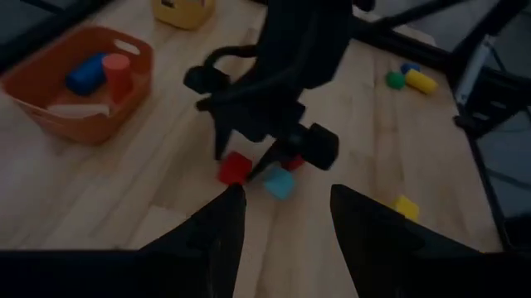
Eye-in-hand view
The real width of the orange bin at (34,81) is roughly 15.9 cm.
